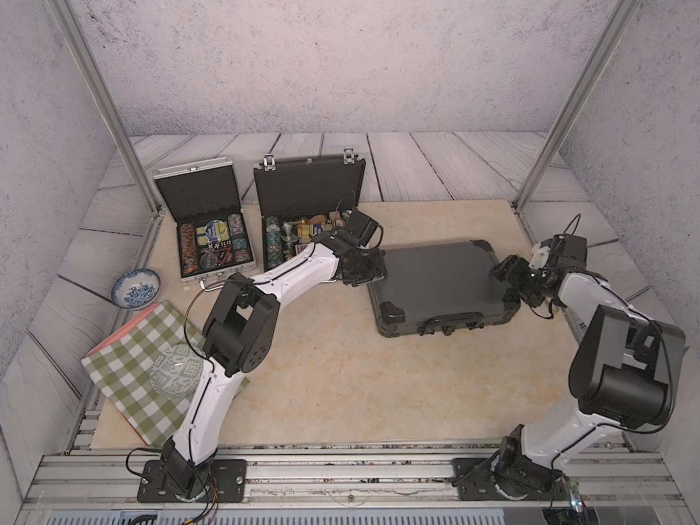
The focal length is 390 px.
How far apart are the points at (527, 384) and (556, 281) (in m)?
0.31
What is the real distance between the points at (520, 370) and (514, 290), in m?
0.20
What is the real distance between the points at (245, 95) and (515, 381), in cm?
94.2
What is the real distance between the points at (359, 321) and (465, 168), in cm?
58.2
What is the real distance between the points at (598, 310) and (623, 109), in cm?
59.2
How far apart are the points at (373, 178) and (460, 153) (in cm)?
26.1
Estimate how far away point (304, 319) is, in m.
0.97
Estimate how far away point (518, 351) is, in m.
0.93
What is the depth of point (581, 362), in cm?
53.1
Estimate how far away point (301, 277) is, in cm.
63.3
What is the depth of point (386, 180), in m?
1.20
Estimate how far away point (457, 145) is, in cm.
111.1
